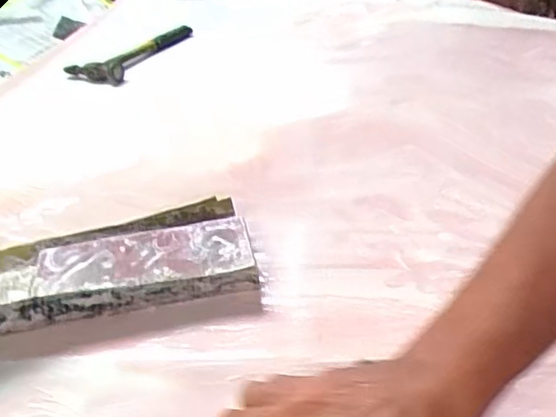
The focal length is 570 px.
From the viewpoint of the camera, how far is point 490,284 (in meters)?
0.314

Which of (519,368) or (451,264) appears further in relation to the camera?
(451,264)

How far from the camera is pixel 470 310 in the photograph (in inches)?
12.44

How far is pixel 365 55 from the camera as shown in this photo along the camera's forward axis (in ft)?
2.816

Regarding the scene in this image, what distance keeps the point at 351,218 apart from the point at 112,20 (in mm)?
1083

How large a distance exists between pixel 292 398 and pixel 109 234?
26.2 centimetres

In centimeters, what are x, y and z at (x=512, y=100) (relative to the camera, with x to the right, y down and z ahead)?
(30.2, -13.9, 72.7)

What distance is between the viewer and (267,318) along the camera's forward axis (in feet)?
1.481

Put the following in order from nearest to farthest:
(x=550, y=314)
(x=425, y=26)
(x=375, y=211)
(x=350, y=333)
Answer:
(x=550, y=314)
(x=350, y=333)
(x=375, y=211)
(x=425, y=26)

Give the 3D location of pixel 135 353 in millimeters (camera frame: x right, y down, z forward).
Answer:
(-108, 109, 425)

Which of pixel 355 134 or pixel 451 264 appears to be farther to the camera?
pixel 355 134

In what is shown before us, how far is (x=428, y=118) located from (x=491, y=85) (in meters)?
0.146

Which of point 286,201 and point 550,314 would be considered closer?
point 550,314

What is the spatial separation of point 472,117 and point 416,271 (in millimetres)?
283

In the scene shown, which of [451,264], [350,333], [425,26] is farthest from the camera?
[425,26]

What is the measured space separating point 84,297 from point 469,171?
40.7cm

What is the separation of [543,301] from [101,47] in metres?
1.274

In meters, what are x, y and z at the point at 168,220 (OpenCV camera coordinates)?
(-0.101, 0.011, 0.521)

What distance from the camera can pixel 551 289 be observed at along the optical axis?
29.2 centimetres

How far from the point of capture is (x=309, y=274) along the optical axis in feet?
1.596

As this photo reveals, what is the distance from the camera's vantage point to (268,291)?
0.468m

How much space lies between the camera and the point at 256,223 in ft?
1.752

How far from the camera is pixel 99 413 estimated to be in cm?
39.4
